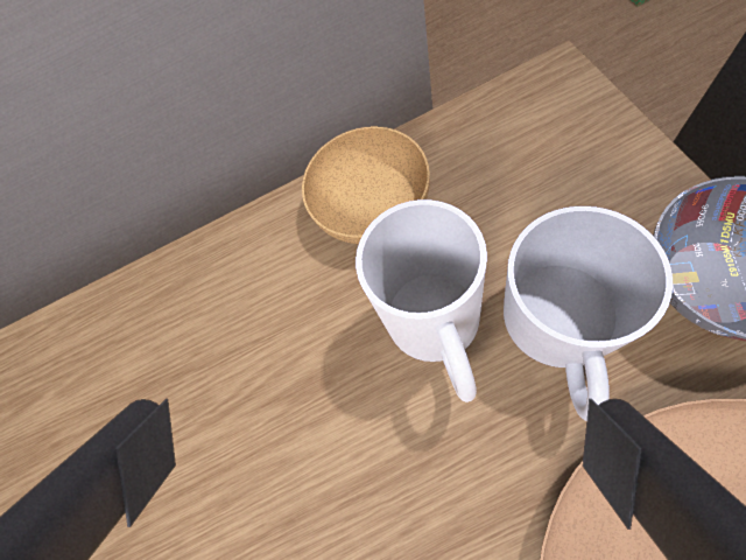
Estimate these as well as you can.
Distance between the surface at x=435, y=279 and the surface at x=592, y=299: 4 inches
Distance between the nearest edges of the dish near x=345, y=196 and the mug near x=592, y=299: 3 inches
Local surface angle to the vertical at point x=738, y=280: 90 degrees
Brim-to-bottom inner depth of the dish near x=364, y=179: 1 inch
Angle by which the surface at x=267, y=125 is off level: 90 degrees
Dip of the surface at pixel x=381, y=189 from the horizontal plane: 0 degrees
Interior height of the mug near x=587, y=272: 3 inches
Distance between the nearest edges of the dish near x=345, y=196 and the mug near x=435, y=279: 1 inch
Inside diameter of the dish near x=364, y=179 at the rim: 4 inches
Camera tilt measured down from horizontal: 66 degrees
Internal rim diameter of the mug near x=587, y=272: 3 inches
